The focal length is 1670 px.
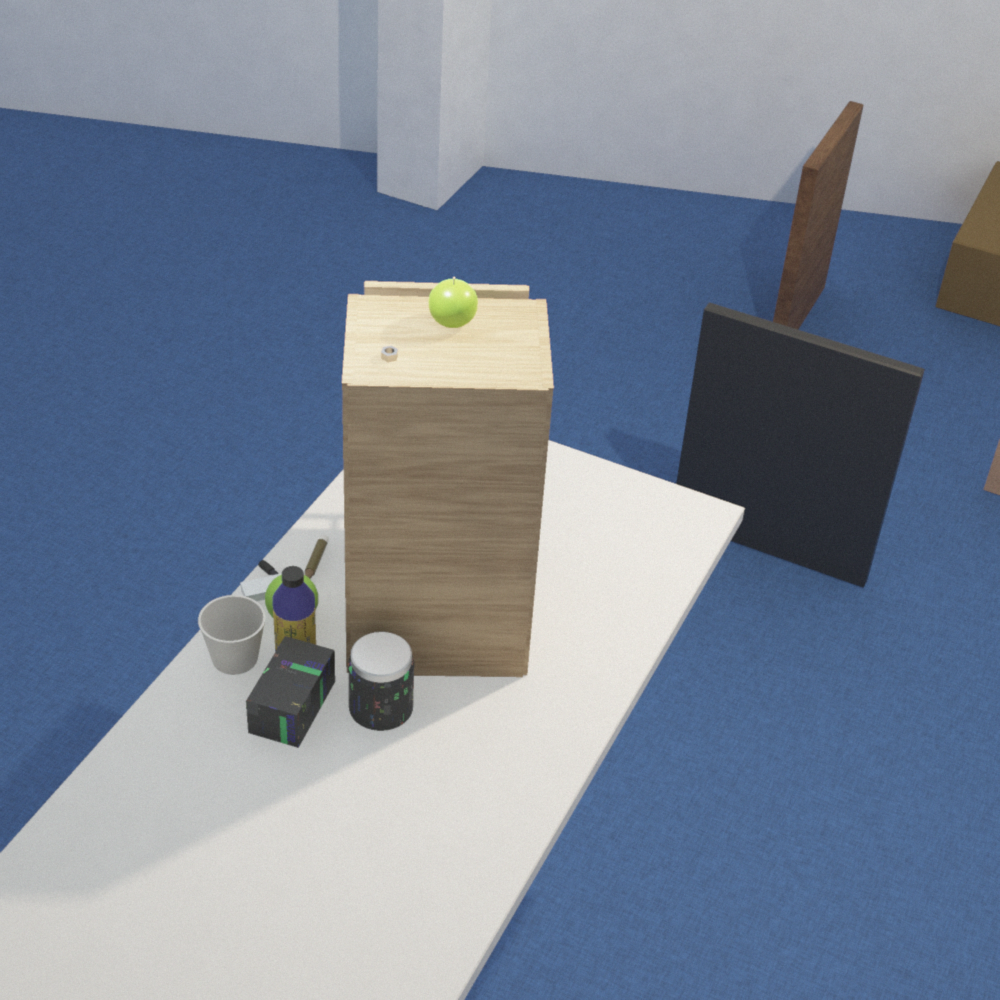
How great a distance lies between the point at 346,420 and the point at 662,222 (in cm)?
305.4

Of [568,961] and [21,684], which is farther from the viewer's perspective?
[21,684]

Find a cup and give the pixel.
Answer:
(232, 632)

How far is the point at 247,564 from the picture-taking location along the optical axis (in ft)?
12.306

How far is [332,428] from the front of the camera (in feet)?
13.546

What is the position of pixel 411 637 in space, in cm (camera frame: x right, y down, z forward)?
(-12.1, 18.8, 228.6)

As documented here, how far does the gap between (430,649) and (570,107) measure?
9.833ft

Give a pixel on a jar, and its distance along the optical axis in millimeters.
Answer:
(381, 681), 2191 millimeters

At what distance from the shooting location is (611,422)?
13.790 ft

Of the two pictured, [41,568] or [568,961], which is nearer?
[568,961]

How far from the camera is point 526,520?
2.150 meters

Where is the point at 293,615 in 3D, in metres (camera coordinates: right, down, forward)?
(-0.280, 0.157, 2.270)

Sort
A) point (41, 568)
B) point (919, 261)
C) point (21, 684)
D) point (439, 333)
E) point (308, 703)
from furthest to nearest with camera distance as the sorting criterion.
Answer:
point (919, 261) > point (41, 568) > point (21, 684) > point (308, 703) > point (439, 333)

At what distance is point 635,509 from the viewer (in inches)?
103.38

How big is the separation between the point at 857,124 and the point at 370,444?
2.685m

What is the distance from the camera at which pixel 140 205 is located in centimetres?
485.4

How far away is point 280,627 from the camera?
2.292 m

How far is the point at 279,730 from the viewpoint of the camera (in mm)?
2217

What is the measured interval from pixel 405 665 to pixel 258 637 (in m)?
0.226
